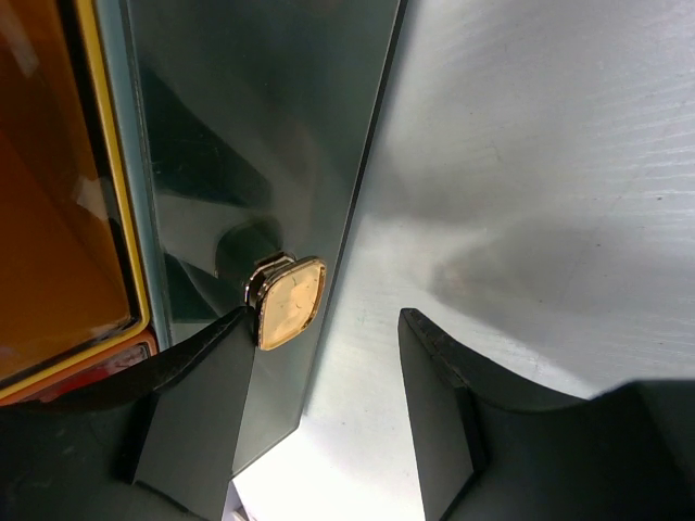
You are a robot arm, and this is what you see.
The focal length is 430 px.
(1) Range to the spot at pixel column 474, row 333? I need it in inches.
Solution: Around 6 in.
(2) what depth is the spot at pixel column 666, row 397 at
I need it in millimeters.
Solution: It's about 33 mm away.
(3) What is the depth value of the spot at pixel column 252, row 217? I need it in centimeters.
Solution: Estimated at 12 cm.
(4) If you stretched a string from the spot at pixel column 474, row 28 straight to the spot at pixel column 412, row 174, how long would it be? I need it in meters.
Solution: Approximately 0.05 m.
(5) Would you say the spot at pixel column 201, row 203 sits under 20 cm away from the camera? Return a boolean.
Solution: True
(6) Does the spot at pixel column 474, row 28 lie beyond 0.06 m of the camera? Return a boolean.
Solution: True
